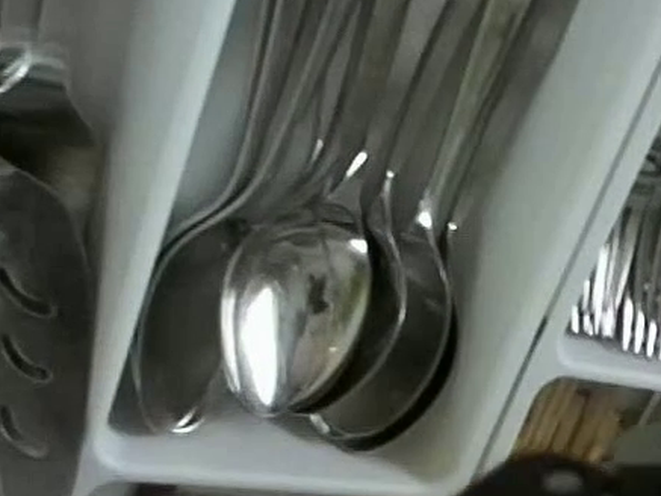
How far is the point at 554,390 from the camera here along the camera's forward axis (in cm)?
40.6

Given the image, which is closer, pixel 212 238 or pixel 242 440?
pixel 212 238

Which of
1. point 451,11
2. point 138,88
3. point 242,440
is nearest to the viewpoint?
point 138,88

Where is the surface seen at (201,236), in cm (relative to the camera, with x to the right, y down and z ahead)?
(-3.5, -0.3, 32.8)

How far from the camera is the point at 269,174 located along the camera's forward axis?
0.330 metres

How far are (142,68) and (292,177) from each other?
0.185 ft

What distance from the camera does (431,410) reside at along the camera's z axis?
371 millimetres

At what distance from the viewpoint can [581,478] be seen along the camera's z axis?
0.117 meters

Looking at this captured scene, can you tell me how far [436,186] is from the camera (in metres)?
0.345

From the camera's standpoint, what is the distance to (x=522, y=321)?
0.346 meters

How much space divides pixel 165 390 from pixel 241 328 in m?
0.030

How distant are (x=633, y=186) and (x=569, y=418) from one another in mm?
117

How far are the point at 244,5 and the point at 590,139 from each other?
10.5cm

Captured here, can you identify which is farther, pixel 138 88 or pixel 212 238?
pixel 212 238

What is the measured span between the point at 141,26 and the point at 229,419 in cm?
12.8

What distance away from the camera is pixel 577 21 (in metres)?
0.331

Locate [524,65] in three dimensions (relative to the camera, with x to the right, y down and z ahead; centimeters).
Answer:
(5.9, -5.6, 33.6)

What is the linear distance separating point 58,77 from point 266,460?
130 millimetres

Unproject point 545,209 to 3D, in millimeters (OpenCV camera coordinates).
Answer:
(66, -12, 339)

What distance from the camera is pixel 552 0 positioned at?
0.330m

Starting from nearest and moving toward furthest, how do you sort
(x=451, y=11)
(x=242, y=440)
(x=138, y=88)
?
(x=138, y=88) < (x=451, y=11) < (x=242, y=440)

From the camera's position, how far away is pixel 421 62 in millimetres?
327
